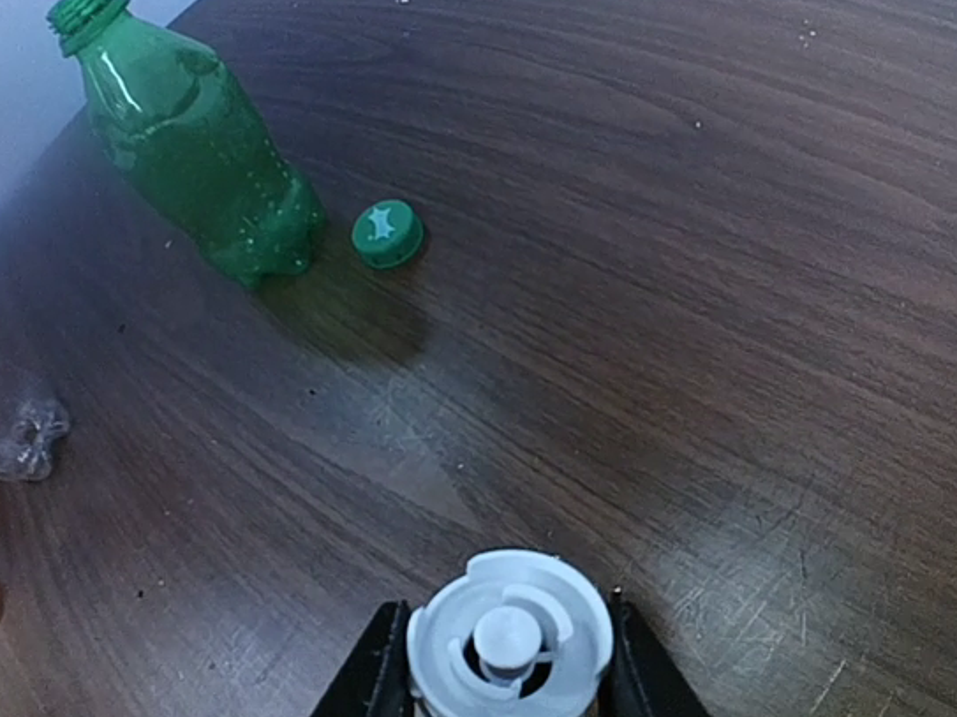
- Horizontal direction for moving the green cap at (388, 231) to the green bottle at (173, 117)? (left/right)
A) right B) left
- B
- To put the white cap at (510, 645) where the green bottle at (173, 117) is, should it go right or left in the photo?
A) left B) right
- A
- Starting from the green bottle at (173, 117), which way in the image do you go to reach the white cap at (510, 645): up or down?
A) up B) down
- B
